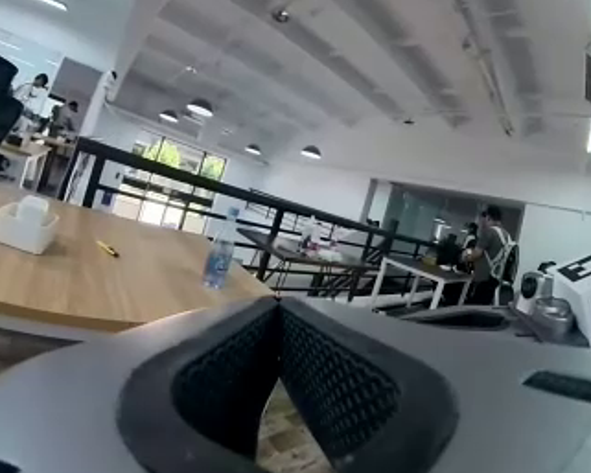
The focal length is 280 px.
Taking depth into account, what's the distance between the holder at [26, 227] and the point at [426, 275] in meters?
3.14 m.

Let me know how far beyond the holder at [26, 227] the point at [179, 59] sits along the viewing direction. I need it in meters.
4.50 m.

Is the point at [179, 278] further away from the camera than the point at [380, 111]?
No.

Tell me how far into the scene the point at [426, 275] sits, measured from the camera. I need it in meters.
2.88 m.

